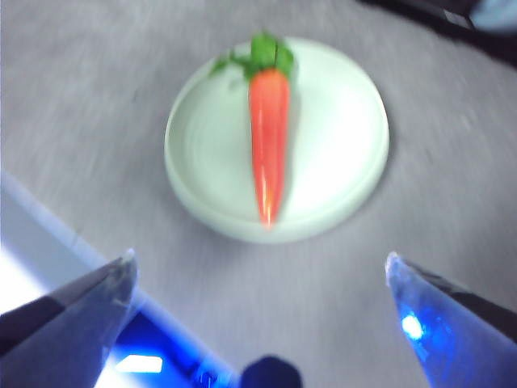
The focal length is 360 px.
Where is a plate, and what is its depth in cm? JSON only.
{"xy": [338, 135], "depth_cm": 33.7}
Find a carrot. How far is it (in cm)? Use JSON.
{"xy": [268, 65], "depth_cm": 34.2}
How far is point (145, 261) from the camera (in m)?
0.324
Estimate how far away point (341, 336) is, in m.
0.089
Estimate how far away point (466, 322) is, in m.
0.069
